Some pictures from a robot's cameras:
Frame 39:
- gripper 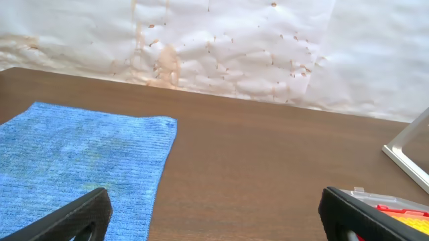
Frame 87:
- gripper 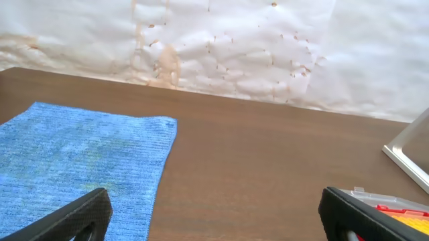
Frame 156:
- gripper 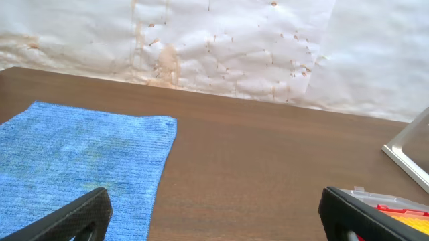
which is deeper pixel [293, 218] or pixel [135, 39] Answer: pixel [135, 39]
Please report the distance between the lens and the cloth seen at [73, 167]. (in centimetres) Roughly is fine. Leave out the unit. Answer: 31
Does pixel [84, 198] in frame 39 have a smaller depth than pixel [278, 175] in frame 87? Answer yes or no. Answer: Yes
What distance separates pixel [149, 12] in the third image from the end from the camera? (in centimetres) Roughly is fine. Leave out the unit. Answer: 53
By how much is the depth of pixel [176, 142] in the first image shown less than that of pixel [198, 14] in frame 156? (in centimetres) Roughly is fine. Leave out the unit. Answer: 12
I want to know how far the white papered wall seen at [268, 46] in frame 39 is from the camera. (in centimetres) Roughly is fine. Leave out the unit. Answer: 56
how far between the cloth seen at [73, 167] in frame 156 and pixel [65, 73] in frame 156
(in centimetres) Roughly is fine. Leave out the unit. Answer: 41
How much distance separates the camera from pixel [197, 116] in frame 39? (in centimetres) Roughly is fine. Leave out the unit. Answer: 50
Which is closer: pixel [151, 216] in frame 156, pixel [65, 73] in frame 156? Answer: pixel [151, 216] in frame 156
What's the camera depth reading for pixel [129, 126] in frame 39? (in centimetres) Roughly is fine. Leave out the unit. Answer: 42
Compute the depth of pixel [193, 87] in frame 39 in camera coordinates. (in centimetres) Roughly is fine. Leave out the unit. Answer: 61
